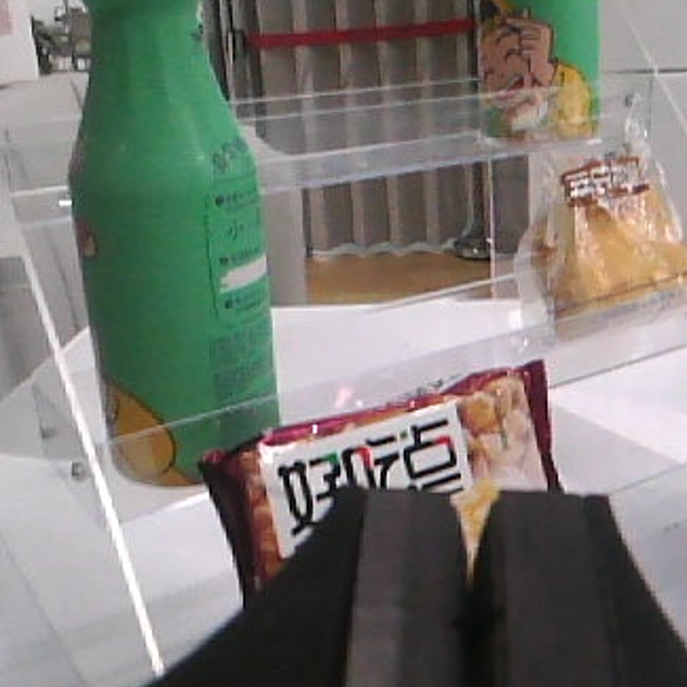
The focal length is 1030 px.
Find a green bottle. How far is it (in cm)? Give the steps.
Pixel: (161, 165)
Opposite edges: (73, 193), (255, 169)
Size in the image = √((255 - 73)² + (193 - 169)²) = 184 px
Physical size ≈ 6.2 cm
Distance = focal length · physical size / size in the image = 1030 · 6.2 / 184 = 34.7 cm
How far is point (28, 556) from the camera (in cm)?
54.2
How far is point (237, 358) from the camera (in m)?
0.381
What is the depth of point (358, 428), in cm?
37.0
